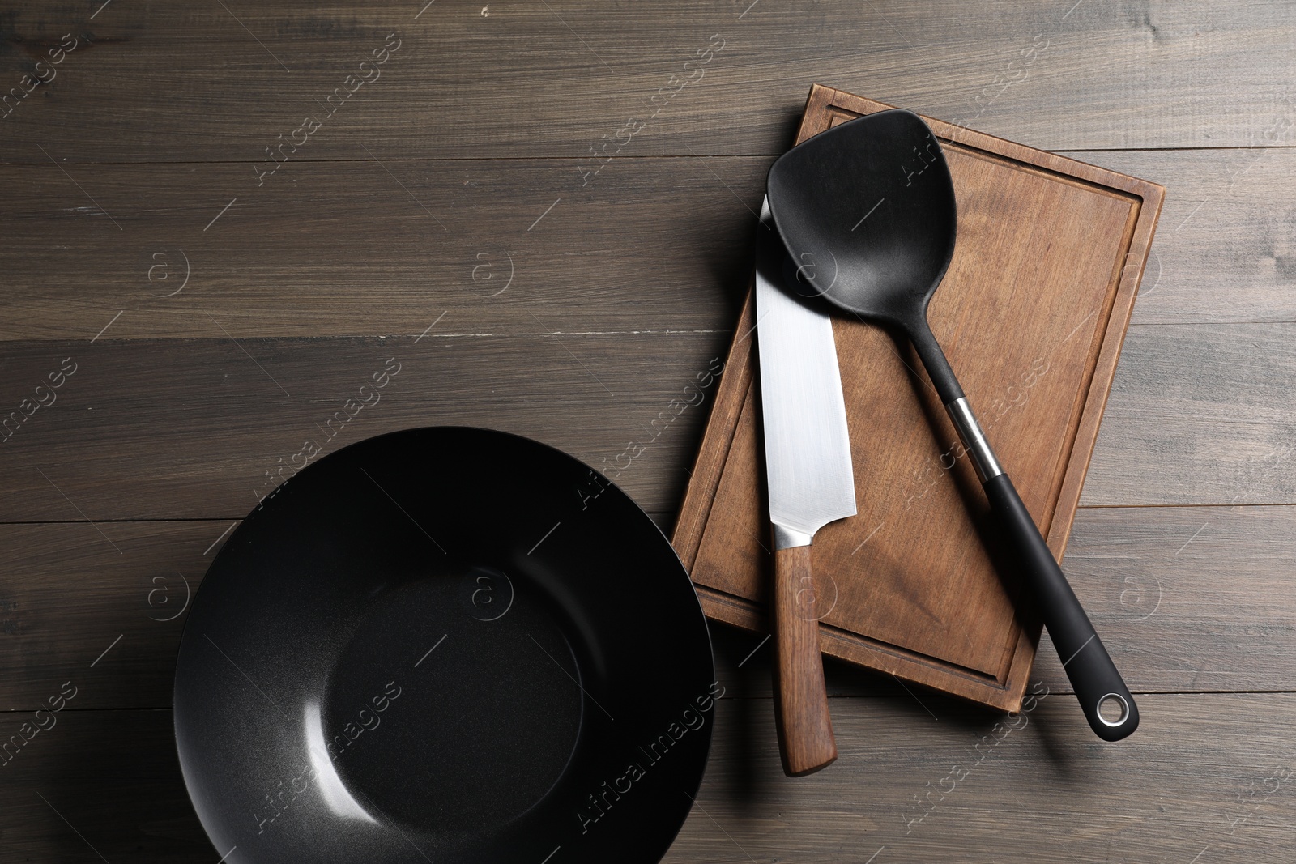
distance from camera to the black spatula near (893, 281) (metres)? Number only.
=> 0.599
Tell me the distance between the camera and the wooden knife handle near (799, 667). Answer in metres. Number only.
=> 0.556
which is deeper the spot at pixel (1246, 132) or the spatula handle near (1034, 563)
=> spot at pixel (1246, 132)
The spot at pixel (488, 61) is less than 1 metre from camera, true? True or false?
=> True.
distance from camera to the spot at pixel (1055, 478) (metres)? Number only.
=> 0.595
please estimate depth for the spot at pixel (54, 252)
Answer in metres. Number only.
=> 0.633
